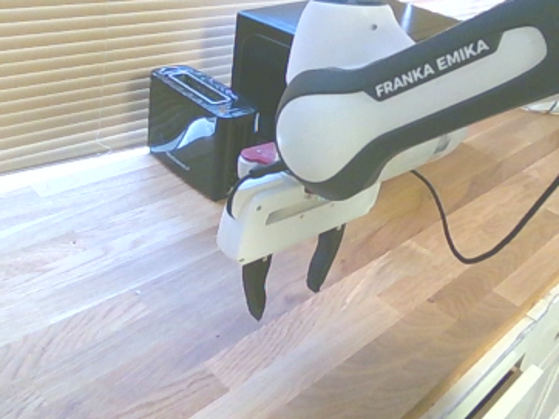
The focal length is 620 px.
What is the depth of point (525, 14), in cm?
35.9
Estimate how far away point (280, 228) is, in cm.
60.1
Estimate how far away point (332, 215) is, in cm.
65.9
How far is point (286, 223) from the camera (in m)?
0.605
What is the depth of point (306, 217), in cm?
62.5
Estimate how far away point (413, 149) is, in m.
0.475
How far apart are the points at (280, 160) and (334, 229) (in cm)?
13.4
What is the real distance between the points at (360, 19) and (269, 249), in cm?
23.9
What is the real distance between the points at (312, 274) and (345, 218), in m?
0.088
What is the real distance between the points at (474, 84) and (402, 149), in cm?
7.0
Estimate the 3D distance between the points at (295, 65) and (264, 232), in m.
0.161
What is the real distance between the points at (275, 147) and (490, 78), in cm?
27.7
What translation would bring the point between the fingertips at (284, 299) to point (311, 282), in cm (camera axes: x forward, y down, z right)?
2.6, -1.3, 2.9
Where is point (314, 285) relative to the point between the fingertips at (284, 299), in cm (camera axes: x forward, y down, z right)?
2.3, -1.0, 3.2
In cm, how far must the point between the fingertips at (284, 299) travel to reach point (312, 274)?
4.4
